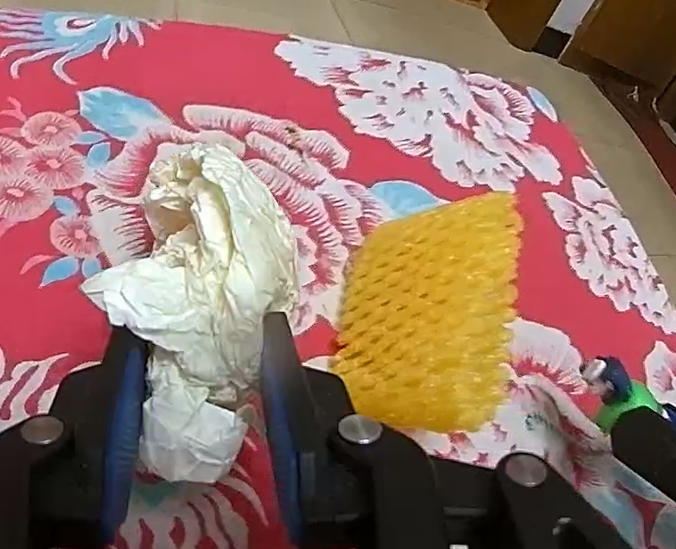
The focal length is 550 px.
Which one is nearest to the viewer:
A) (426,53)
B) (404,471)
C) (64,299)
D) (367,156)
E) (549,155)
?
(404,471)

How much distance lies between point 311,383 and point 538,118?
0.311m

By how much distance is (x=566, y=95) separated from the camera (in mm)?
1886

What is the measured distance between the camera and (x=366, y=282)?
18.3 centimetres

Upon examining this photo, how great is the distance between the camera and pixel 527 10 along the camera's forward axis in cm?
189.4

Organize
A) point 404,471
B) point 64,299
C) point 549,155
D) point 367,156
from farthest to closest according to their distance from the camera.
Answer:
point 549,155 > point 367,156 > point 64,299 > point 404,471

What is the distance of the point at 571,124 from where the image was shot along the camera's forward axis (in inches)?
68.59

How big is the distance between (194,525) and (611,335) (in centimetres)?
21.0

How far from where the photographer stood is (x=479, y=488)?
0.265 feet

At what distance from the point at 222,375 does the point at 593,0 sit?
231.8cm

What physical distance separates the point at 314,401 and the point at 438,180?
183 mm

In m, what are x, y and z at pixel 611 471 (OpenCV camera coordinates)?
(0.118, 0.085, 0.201)

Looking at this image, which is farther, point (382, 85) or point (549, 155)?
point (549, 155)

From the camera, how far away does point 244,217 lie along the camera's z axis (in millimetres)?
115

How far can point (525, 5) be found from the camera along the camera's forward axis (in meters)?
1.898

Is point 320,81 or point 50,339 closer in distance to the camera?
point 50,339

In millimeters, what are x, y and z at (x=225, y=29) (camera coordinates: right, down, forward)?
(-55, -125, 257)

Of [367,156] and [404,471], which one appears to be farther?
[367,156]

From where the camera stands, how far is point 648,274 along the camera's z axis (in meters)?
0.297

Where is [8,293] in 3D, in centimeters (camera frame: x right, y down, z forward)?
(-9.6, 0.8, 14.1)

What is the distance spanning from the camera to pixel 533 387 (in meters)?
0.208

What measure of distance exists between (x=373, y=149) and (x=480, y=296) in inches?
4.95

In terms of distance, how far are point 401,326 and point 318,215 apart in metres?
0.072
